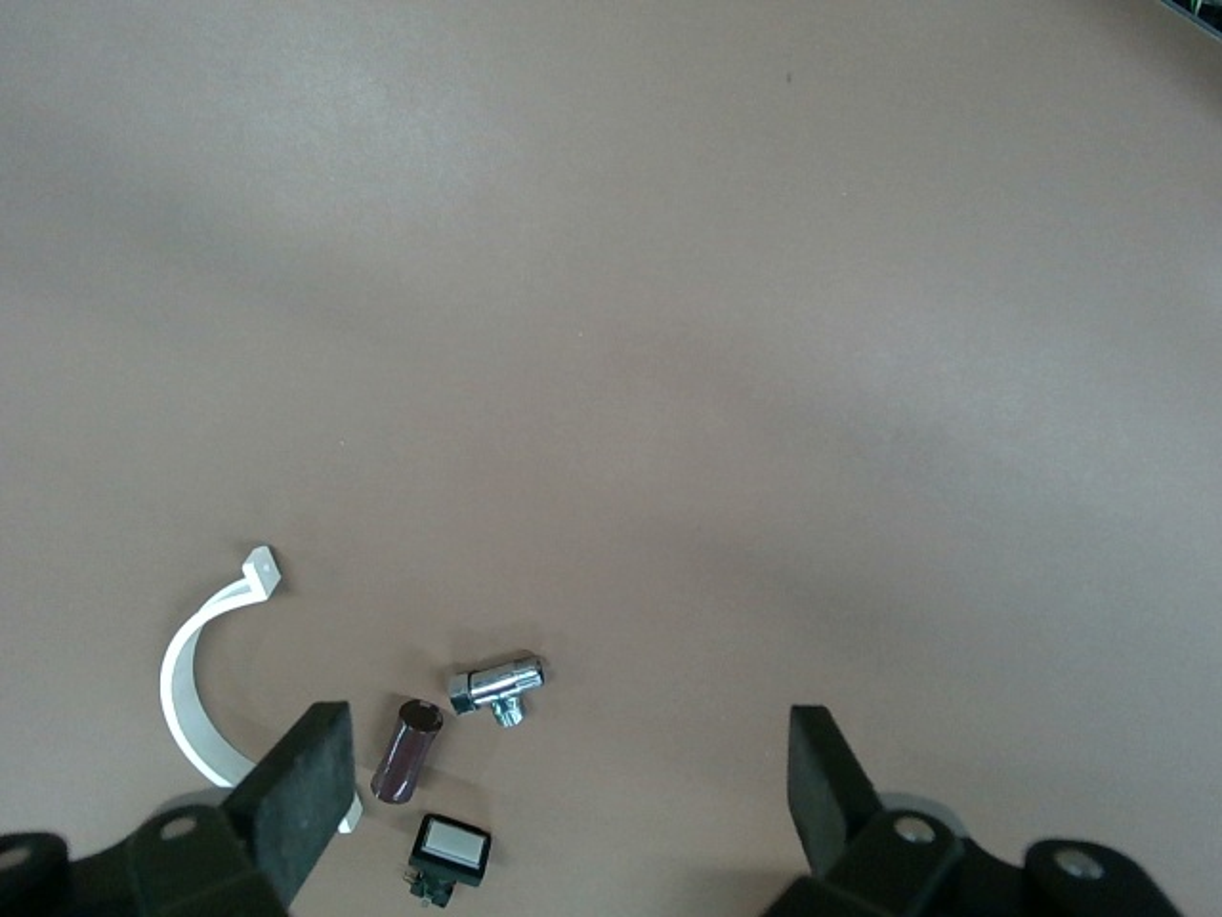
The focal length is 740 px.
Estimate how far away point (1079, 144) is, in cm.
39.4
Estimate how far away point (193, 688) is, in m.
0.48
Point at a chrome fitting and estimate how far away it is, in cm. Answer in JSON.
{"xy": [499, 684], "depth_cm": 46.1}
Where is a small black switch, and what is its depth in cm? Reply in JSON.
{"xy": [449, 849], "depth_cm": 49.1}
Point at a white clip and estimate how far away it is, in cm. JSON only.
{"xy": [180, 692], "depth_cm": 46.5}
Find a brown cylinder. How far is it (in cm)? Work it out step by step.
Position in the image: (405, 751)
Edges: (387, 803), (426, 702)
Apparent size = √((426 - 387)² + (803 - 702)²) = 108 px
Physical size ≈ 6.8 cm
Distance = focal length · physical size / apparent size = 740 · 6.8 / 108 = 46.6 cm
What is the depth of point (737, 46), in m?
0.38
